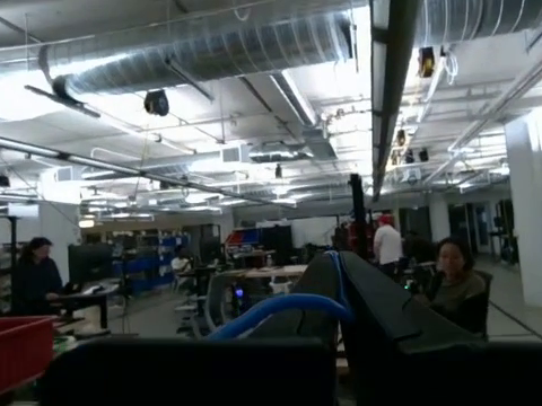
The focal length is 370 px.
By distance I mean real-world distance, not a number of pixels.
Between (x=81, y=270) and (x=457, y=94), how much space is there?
4.901m

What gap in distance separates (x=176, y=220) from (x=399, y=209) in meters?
3.528

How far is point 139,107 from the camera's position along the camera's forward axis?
420.0 centimetres

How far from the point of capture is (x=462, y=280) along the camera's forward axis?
2123mm

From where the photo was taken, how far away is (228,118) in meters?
4.761

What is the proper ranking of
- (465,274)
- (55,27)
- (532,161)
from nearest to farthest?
(465,274), (55,27), (532,161)

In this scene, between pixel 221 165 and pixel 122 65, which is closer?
pixel 122 65

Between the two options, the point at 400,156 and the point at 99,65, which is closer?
the point at 99,65

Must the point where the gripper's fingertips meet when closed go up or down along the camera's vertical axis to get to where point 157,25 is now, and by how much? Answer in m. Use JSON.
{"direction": "up", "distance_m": 1.296}

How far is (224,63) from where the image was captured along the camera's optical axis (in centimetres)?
271.0

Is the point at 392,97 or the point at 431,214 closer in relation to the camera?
the point at 392,97

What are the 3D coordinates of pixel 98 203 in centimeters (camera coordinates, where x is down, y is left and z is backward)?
(1.0, 251.3, -561.2)

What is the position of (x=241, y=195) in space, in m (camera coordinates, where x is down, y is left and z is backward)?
(-0.115, 0.456, -5.858)

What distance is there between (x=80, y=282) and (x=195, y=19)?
3.238 m

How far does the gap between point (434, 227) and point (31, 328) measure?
5.381 m

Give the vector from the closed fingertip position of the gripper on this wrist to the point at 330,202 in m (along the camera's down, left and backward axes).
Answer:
(-0.028, -0.929, -5.644)

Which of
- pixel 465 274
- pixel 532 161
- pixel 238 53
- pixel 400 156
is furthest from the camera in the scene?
pixel 400 156

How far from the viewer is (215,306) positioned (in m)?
4.228

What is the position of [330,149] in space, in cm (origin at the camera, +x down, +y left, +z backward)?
(-79.8, -89.2, -540.5)

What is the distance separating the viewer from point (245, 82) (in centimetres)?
388.0

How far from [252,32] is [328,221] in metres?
3.580

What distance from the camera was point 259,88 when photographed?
13.203ft

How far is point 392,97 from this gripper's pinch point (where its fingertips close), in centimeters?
248.4

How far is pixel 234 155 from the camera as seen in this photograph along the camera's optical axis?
221.52 inches

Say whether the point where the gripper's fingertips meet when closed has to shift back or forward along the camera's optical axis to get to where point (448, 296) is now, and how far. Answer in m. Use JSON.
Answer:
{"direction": "forward", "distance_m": 2.022}

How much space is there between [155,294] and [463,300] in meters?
4.668

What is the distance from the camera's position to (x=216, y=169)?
18.906 ft
